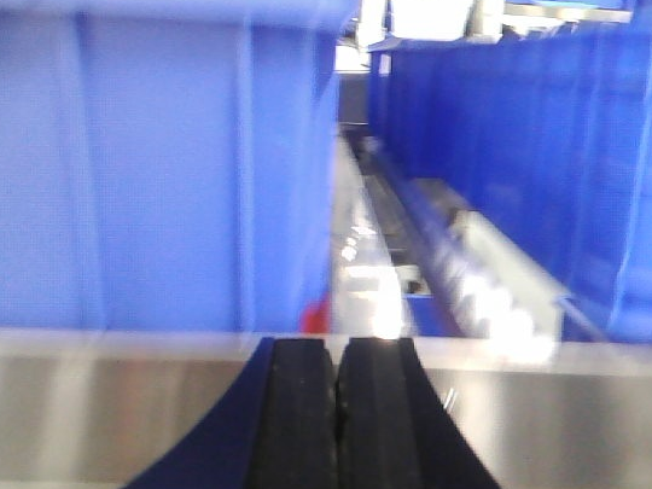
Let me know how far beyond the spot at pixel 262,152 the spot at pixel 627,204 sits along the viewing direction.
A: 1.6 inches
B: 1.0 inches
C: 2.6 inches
C
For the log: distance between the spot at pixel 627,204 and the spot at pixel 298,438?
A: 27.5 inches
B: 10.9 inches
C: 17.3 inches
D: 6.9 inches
B
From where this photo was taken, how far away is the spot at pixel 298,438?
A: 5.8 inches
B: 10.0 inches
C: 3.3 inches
C
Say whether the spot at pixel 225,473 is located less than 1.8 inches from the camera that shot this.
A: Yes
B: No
B
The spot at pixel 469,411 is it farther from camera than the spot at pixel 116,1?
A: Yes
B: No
A
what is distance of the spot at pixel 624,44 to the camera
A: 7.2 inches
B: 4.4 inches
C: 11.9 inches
C
